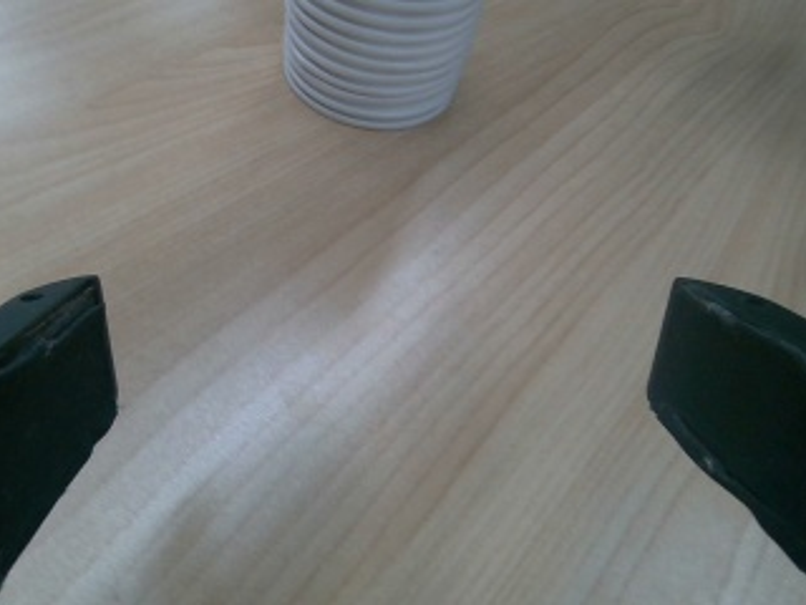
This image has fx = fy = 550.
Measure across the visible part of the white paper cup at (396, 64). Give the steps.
Actual span: about 6.8 cm
Edges: (285, 64), (464, 64)
Span in pixels = 464 - 285 = 179 px
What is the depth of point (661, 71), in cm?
26.0
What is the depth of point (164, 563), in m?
0.13
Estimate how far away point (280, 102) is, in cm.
21.5
